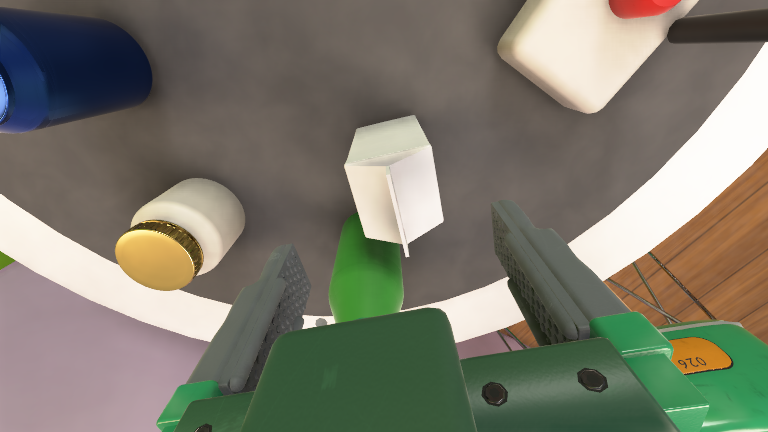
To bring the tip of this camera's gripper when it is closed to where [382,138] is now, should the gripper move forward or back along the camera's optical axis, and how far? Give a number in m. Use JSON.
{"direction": "forward", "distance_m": 0.073}

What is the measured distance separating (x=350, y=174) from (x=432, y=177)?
5.1cm

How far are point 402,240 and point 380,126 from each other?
12.6 centimetres

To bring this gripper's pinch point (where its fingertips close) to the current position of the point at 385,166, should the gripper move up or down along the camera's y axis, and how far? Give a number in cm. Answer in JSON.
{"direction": "up", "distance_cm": 4.3}

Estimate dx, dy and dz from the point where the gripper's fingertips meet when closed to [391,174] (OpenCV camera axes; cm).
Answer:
(-0.1, -3.9, 2.2)

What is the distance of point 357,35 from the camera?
0.252 metres

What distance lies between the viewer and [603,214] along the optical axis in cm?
32.7

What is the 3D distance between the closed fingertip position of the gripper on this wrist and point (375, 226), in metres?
0.052

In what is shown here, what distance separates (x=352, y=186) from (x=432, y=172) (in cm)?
5.1

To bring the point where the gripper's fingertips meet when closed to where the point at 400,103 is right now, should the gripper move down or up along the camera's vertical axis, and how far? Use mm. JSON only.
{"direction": "up", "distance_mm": 113}

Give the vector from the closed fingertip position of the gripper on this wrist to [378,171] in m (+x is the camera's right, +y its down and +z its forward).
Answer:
(-0.008, -0.041, 0.025)

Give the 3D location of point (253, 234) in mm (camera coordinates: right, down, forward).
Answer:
(-137, 19, 335)

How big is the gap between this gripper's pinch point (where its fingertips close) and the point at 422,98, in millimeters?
167

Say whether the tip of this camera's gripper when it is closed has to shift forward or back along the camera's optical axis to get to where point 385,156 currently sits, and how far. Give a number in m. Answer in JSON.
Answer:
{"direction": "forward", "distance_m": 0.036}

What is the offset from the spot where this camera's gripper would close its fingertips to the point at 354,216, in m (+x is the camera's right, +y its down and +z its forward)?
(-0.035, -0.015, 0.161)

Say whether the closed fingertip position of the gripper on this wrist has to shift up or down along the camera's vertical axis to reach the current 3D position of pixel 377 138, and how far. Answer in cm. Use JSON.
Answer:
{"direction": "up", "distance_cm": 7.2}

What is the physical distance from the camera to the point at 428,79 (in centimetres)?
26.7

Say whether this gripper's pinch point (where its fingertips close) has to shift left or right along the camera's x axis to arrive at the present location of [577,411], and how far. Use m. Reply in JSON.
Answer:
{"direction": "right", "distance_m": 0.028}

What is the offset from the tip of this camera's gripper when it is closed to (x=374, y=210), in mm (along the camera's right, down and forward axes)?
(-11, -19, 43)

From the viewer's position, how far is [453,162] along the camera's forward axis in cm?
30.1
